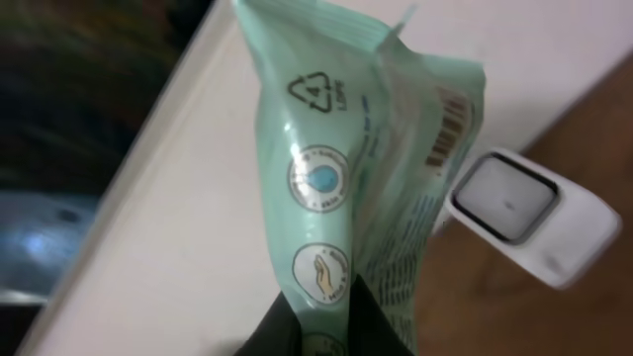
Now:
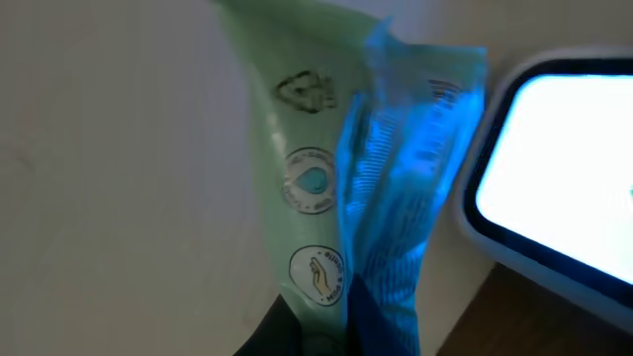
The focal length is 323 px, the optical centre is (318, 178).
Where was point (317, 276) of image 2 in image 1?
moved
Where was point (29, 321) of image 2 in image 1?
[192, 209]
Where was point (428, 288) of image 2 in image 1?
hidden
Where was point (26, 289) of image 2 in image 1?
[203, 191]
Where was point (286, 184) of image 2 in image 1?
moved
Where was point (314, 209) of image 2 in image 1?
moved
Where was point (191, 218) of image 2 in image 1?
hidden
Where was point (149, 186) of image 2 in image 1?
hidden
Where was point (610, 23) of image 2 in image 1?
[520, 134]
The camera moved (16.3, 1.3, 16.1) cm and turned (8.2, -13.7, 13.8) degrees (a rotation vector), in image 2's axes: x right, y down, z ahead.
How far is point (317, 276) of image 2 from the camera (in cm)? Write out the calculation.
In image 1: it moved, so can't triangulate
Depth: about 7.2 cm
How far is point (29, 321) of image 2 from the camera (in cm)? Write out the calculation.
In image 1: (192, 209)
Lens distortion: small
Corrected for the turn = (192, 209) rotated by (-8.2, 13.7, -13.8) degrees = (288, 273)
Disparity in x = 288 - 29 = 259 px
Pixels from centre = 288 - 318 = -30 px
Depth = (focal length * move right - pixels from centre * move ahead) / disparity = (323 * 16.3 - (-30) * 16.1) / 259 = (5264.9 - (-483)) / 259 = 5747.9 / 259 = 22.2 cm
